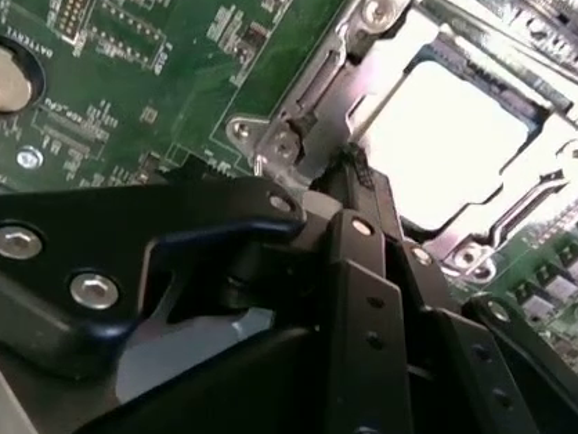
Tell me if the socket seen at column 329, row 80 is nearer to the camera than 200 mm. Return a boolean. true
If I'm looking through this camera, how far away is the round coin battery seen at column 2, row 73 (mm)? 156 mm
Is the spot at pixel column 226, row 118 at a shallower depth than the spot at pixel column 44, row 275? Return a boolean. false
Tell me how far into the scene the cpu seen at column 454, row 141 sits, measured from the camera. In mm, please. 152 mm
